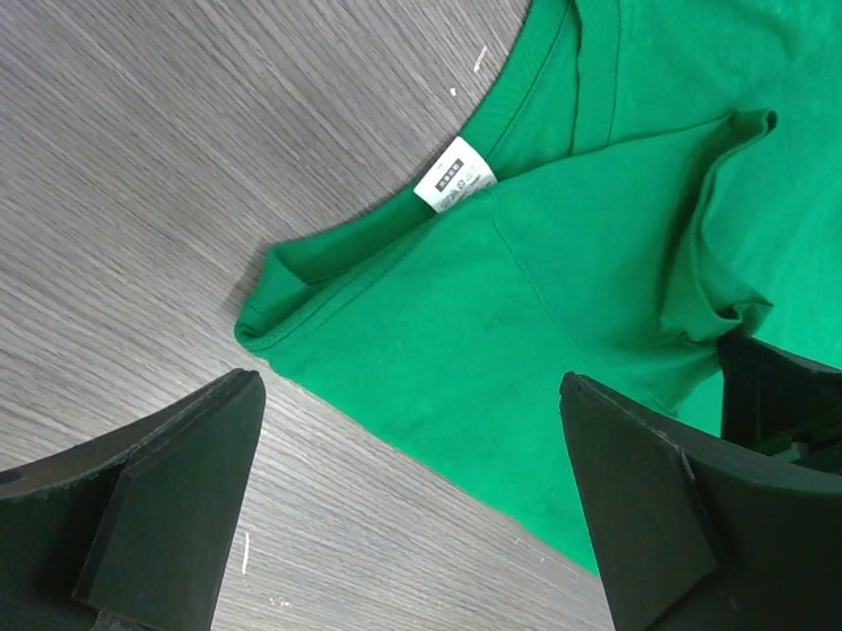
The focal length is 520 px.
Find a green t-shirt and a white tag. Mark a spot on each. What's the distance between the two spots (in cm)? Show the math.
Green t-shirt: at (659, 138), depth ≈ 25.7 cm
White tag: at (461, 174), depth ≈ 22.0 cm
Difference in the image plane ≈ 10.6 cm
Depth difference = 25.7 - 22.0 = 3.7 cm
Total distance = sqrt(difference in the image plane^2 + depth difference^2) = sqrt(10.6^2 + 3.7^2) = 11.2 cm
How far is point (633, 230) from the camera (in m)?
0.269
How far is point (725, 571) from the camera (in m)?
0.070
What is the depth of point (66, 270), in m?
0.172
